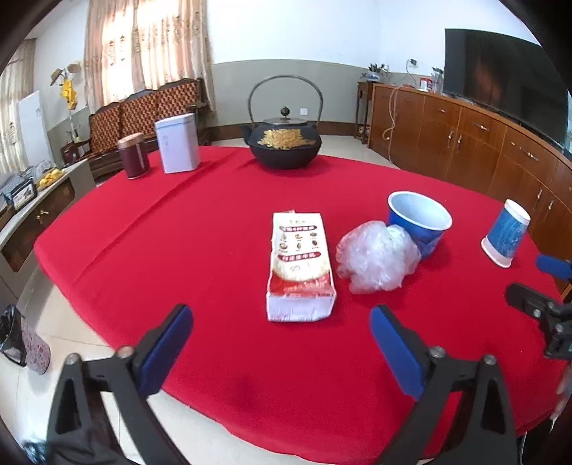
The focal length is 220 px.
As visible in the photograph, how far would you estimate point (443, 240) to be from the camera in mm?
245

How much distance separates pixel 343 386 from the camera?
12.7cm

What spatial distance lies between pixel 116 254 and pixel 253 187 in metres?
0.24

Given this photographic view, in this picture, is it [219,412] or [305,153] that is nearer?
[219,412]

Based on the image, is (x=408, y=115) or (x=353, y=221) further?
(x=408, y=115)

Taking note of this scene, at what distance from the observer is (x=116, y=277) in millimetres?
203

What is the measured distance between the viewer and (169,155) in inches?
15.84

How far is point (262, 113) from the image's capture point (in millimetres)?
2193

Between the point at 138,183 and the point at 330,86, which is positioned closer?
the point at 138,183

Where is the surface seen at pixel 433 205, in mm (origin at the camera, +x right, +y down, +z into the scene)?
(193, -49, 224)

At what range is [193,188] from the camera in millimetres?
363

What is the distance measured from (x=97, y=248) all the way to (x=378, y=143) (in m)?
2.30

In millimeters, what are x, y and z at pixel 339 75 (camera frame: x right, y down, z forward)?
(697, -1969, 1920)

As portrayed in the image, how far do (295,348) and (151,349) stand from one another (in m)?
0.11

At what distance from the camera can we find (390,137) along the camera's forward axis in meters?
1.65

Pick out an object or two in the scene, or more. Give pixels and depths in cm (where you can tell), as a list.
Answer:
- blue paper bowl [419, 221]
- red table [200, 247]: 24.1 cm
- lined bin [21, 340]
- black iron kettle [284, 141]: 35.5 cm
- dark red jar [133, 156]: 40.0 cm
- upside-down blue paper cup [505, 233]

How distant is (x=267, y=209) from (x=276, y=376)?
8.65 inches

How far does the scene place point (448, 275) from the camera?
0.20 m
